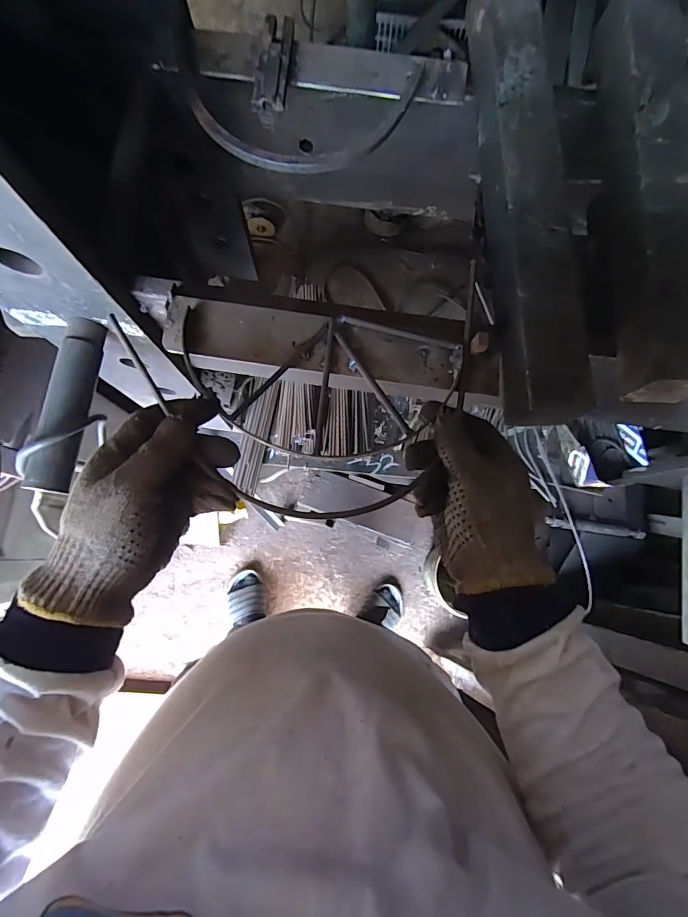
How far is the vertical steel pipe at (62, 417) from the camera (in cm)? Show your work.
Edges: (85, 318), (38, 490)
Physical span ≈ 15.9 cm
Apparent span = √((85 − 38)² + (490 − 318)²) = 178 px
Focal length ≈ 430 px
Depth = focal length × physical span ÷ apparent span = 430 × 15.9 ÷ 178 = 38.4 cm
